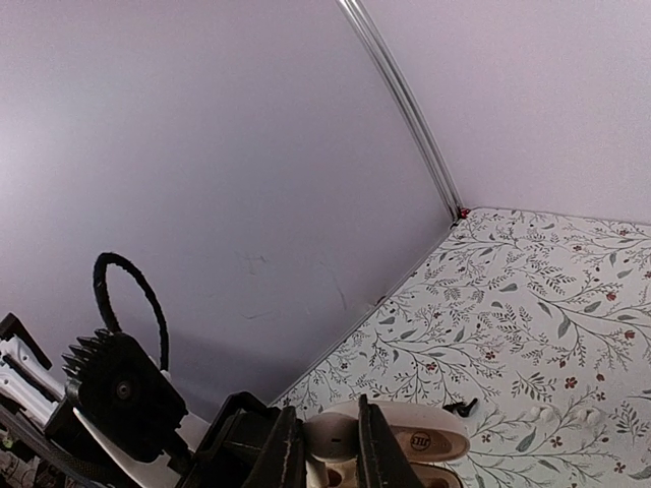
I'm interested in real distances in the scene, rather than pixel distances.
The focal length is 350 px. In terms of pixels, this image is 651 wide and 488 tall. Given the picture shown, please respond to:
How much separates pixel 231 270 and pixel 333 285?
21.1 centimetres

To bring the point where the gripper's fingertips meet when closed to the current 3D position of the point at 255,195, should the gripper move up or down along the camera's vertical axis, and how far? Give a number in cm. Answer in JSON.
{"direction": "up", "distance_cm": 13.3}

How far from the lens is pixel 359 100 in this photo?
66.9 centimetres

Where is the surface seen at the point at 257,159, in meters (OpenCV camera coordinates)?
(-0.121, -0.145, 0.591)

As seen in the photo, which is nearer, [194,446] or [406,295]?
[194,446]

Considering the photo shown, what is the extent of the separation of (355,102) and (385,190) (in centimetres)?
19.7

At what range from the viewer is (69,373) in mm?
95

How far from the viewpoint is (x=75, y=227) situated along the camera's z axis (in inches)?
18.05

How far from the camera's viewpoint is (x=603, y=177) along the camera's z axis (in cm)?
44.8

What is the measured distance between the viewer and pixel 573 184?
51.0 cm

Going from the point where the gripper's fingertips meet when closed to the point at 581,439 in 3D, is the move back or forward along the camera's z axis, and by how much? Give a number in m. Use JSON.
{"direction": "forward", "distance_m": 0.171}

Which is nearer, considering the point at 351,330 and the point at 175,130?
the point at 175,130

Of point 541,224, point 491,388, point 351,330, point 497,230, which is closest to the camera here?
point 491,388

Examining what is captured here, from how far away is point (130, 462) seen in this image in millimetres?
116

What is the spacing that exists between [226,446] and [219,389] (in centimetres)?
53.4

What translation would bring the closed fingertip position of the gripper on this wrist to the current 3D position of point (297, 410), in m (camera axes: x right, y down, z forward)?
(-0.051, 0.234, 0.449)

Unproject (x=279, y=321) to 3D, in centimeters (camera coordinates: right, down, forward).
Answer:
(-9.1, 15.4, 65.2)

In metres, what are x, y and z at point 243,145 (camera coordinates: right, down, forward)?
(-0.144, -0.166, 0.576)

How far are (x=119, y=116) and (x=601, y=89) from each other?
74.7 centimetres

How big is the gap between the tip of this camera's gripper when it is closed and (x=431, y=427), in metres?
0.031

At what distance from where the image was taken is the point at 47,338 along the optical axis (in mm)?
448

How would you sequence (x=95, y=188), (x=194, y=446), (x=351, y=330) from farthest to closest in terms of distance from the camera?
1. (x=351, y=330)
2. (x=95, y=188)
3. (x=194, y=446)

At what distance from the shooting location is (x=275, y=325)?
649mm

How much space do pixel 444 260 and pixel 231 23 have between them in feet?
2.004

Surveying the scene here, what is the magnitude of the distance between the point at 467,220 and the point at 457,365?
0.388 m

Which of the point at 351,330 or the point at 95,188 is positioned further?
the point at 351,330

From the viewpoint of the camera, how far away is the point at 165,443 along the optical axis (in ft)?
0.376
